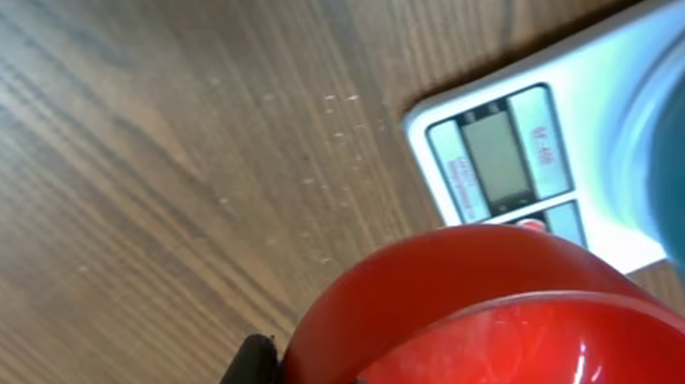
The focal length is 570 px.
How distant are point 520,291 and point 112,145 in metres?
0.214

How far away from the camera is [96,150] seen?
244 millimetres

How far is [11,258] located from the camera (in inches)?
10.54

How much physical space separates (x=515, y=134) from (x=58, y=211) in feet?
0.704

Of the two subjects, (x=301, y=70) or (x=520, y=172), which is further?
(x=520, y=172)

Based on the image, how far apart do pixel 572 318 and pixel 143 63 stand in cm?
18.8

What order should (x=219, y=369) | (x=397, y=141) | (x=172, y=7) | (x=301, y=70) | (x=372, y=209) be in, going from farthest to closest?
(x=219, y=369), (x=372, y=209), (x=397, y=141), (x=301, y=70), (x=172, y=7)

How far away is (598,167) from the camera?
10.84 inches

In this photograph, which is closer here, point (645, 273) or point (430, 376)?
point (430, 376)

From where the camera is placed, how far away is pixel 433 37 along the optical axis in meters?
0.244

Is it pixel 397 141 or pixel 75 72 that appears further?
pixel 397 141

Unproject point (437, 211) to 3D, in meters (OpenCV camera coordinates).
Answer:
(0.049, 0.010, 0.304)

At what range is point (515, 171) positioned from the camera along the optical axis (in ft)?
0.893

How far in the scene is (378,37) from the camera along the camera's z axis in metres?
0.239

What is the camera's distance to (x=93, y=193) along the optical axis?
25.6cm

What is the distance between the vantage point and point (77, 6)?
20.6cm

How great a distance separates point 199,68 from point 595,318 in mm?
182

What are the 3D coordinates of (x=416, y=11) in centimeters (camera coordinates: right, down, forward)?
(3.0, -7.5, 23.6)

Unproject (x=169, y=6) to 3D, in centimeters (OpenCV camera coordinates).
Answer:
(-6.8, -7.3, 21.4)

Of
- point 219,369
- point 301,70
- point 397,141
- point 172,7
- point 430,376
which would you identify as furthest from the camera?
point 219,369

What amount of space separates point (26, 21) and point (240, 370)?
189 mm

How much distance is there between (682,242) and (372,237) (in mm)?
141

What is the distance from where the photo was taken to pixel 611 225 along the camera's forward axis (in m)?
0.301
